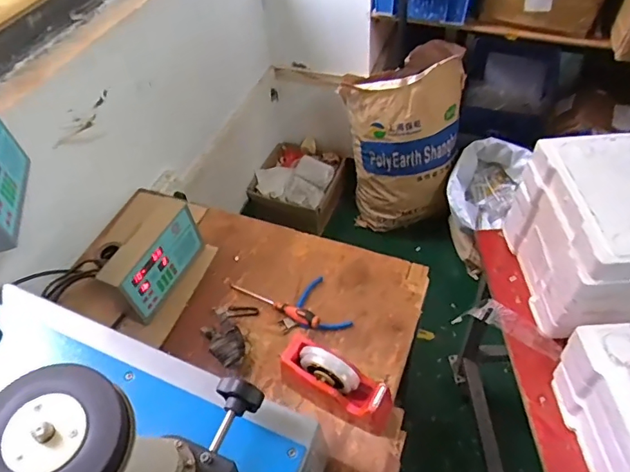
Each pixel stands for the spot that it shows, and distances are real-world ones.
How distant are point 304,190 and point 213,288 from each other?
2.693 feet

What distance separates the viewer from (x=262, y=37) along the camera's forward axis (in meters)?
1.66

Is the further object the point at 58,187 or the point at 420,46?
the point at 420,46

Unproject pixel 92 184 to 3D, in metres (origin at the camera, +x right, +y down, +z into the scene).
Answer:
(-0.512, -0.119, 1.093)

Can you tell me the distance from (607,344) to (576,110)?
113.3 cm

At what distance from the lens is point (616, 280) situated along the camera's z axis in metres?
0.73

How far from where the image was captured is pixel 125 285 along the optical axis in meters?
0.91

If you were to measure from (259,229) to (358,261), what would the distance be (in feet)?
0.89

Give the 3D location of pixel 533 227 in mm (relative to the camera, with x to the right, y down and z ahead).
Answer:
(418, -15, 916)

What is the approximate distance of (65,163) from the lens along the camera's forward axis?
1019 mm

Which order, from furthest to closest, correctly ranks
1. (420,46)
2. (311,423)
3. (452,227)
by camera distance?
(452,227), (420,46), (311,423)

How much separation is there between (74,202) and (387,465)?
0.83 m

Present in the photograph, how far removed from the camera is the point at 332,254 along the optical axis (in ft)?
3.57

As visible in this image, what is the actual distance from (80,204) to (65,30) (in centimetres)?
37.7

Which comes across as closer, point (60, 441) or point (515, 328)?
point (60, 441)

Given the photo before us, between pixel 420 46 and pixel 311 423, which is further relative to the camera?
pixel 420 46

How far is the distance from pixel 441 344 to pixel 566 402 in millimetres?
790

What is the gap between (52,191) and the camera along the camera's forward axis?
39.10 inches

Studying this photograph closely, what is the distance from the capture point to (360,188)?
5.852 feet

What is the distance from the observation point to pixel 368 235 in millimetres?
1893

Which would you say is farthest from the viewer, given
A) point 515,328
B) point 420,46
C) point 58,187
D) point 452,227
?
point 452,227

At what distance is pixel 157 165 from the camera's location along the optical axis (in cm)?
129.4

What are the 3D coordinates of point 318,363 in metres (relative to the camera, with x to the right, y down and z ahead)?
(0.006, 0.215, 0.810)
